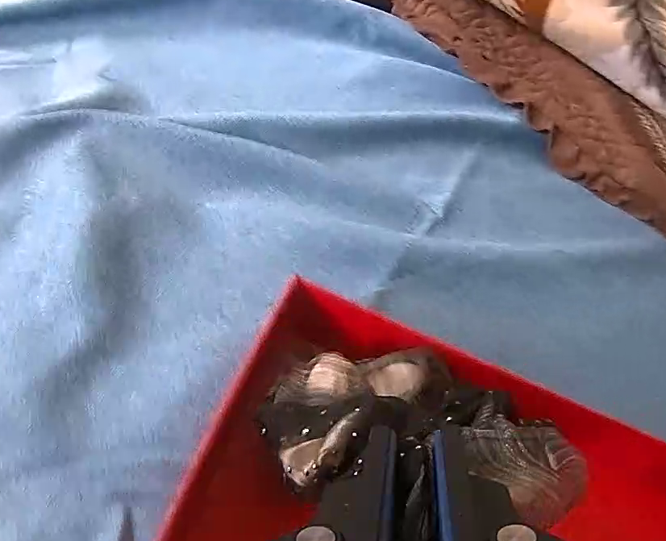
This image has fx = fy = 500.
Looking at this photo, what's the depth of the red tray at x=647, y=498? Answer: 7.3 inches
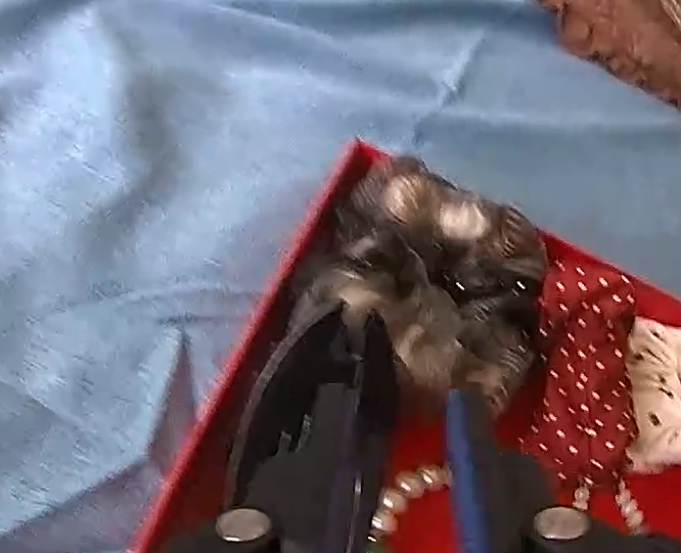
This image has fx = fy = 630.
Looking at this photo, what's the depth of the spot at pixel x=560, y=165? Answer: 13.4 inches
